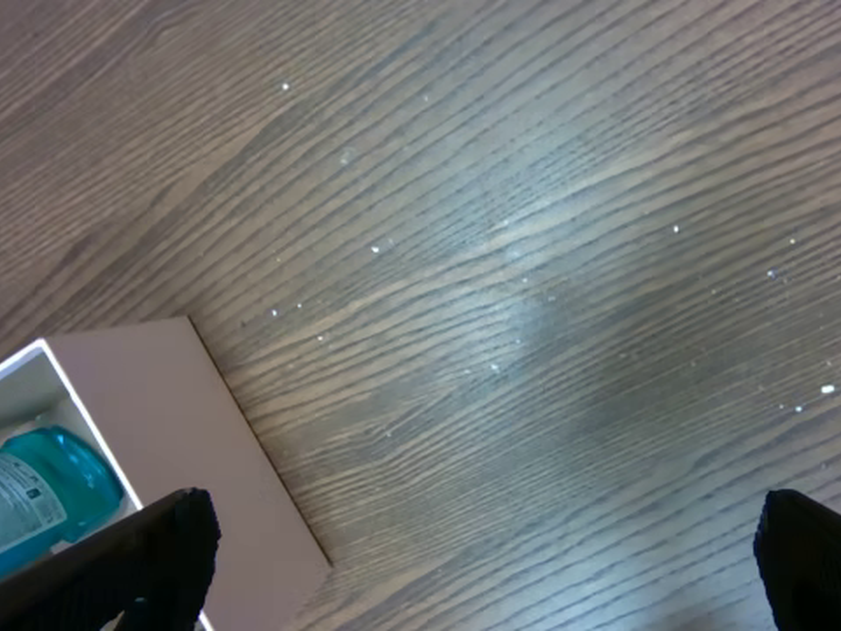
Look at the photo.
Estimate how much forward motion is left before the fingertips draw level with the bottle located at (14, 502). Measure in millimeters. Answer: Approximately 173 mm
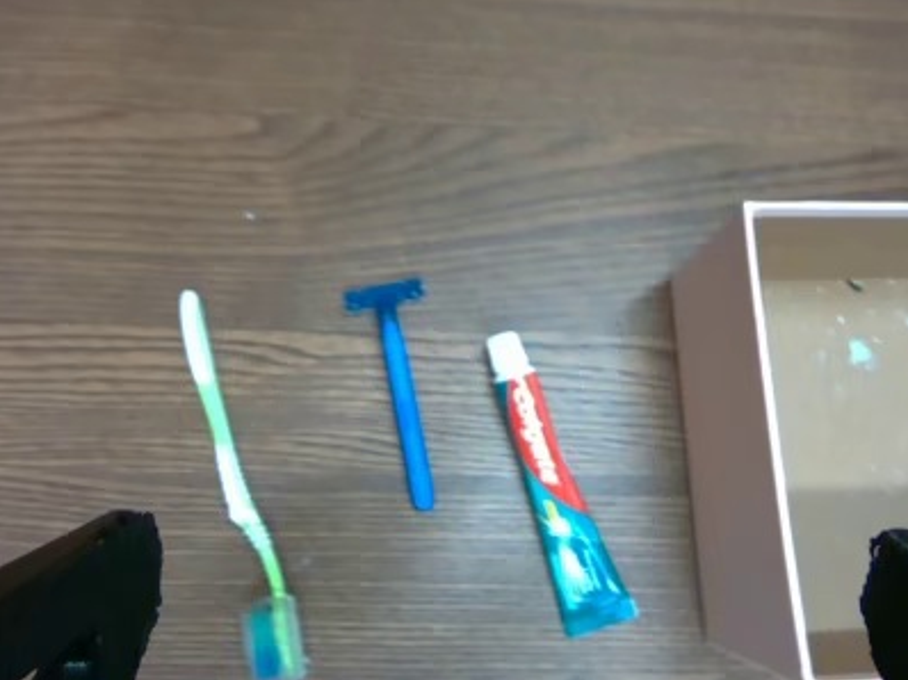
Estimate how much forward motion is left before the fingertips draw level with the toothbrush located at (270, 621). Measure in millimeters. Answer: Approximately 158 mm
